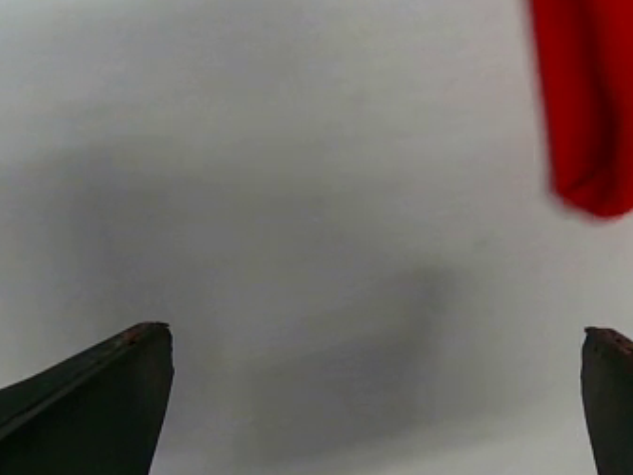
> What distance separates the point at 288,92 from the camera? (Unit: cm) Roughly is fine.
Close to 18cm.
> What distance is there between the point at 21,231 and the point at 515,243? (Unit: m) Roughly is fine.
About 0.13m apart.
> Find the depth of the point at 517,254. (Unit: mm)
That's 208mm.
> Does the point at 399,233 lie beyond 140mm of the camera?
yes
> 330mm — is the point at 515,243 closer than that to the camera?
yes
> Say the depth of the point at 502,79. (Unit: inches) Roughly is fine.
Somewhere near 7in.
